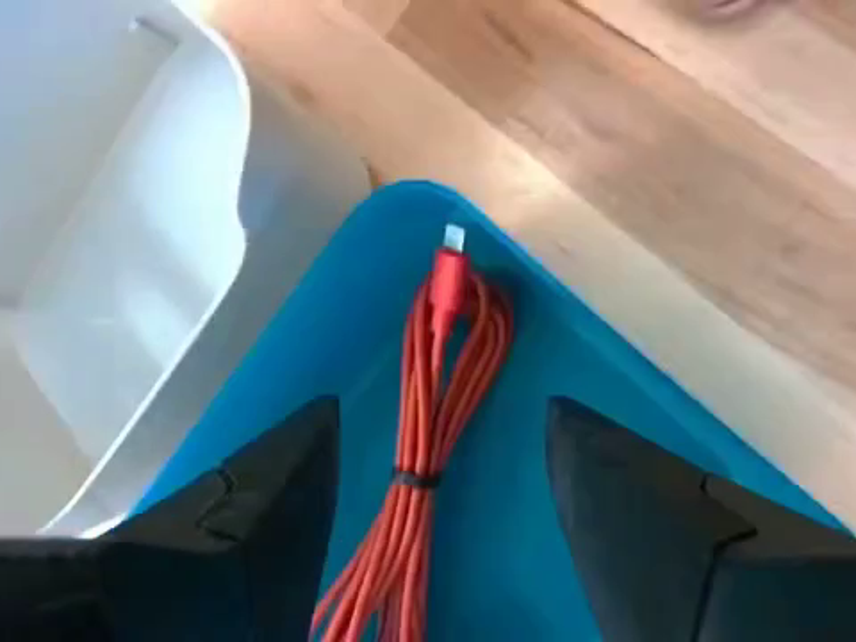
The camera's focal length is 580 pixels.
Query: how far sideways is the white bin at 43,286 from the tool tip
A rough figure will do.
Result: Something like 7 in to the left.
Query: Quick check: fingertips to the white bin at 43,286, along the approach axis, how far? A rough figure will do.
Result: Close to 7 in.
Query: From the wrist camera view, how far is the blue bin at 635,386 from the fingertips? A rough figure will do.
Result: approx 4 in
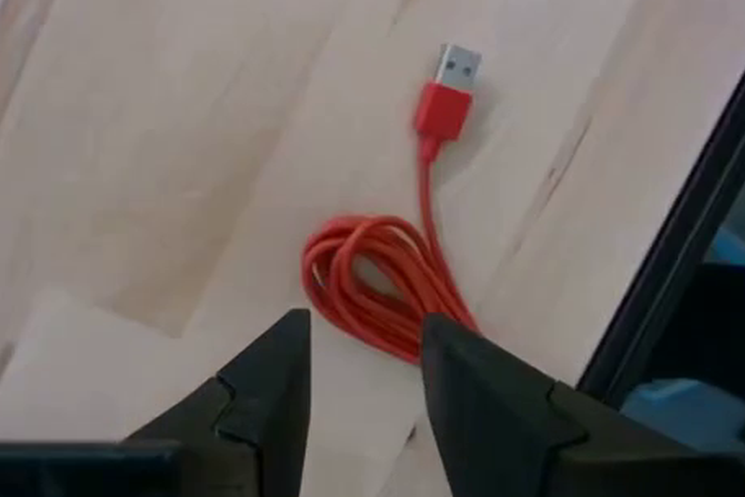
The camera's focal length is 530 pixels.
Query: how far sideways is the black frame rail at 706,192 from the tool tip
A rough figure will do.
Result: Something like 6 in to the right.
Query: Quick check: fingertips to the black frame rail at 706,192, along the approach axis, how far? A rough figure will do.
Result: Close to 4 in.
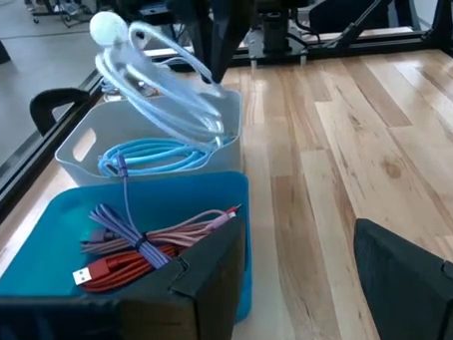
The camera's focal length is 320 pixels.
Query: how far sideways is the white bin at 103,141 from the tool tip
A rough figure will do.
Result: Something like 10 in to the left.
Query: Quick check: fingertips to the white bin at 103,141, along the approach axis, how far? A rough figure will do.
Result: Close to 13 in.
